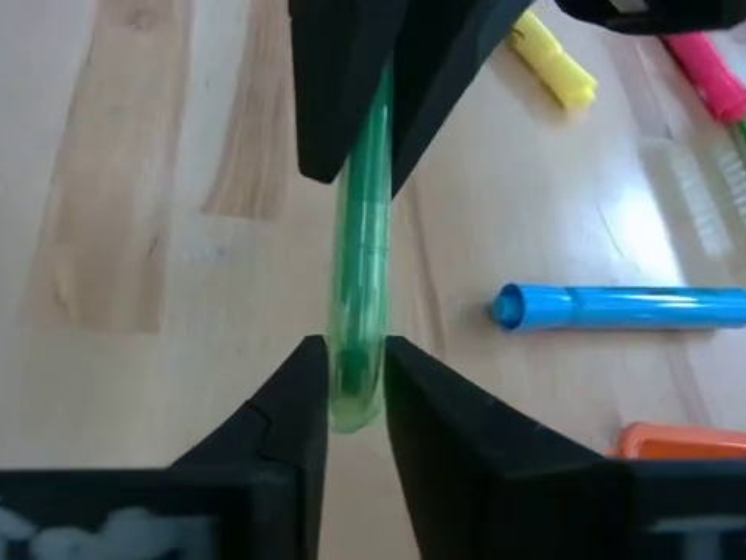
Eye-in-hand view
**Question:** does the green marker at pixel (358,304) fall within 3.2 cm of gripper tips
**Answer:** Yes

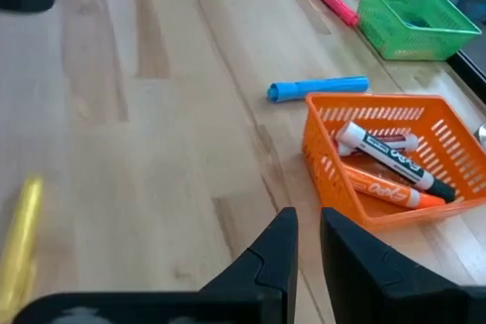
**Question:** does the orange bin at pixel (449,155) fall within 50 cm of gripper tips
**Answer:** Yes

